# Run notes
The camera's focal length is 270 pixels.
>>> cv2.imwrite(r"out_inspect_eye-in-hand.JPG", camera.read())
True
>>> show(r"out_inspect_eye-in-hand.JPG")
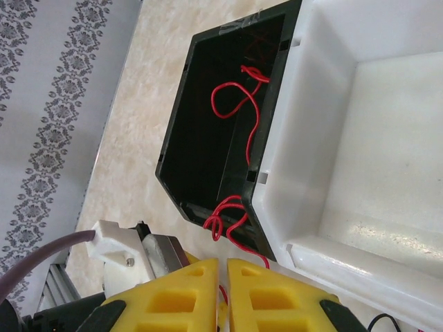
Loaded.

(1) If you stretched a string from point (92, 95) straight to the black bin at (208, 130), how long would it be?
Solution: 51.3 centimetres
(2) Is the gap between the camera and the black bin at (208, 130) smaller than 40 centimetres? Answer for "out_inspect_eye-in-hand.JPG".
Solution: yes
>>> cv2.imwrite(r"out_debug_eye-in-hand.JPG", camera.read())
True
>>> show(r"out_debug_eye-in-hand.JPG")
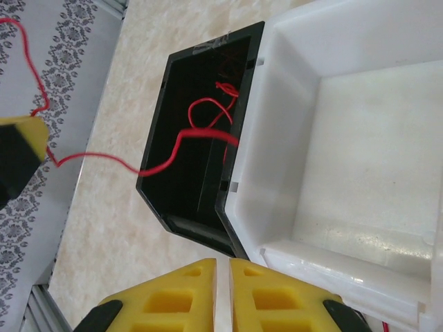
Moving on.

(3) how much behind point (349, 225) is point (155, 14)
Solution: 31.4 centimetres
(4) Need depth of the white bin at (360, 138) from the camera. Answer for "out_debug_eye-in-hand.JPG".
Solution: 20.6 centimetres
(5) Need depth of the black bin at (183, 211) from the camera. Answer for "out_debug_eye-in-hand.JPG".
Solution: 29.3 centimetres
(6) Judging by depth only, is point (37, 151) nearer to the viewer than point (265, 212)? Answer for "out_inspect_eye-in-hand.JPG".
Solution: no
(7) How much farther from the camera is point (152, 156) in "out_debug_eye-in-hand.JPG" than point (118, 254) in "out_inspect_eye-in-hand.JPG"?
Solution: 8.5 centimetres
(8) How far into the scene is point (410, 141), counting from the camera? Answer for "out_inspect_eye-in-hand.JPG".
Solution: 18.1 centimetres
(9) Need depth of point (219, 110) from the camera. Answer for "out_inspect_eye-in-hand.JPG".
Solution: 28.2 centimetres
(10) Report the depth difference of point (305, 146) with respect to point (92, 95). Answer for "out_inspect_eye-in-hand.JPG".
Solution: -48.8 centimetres
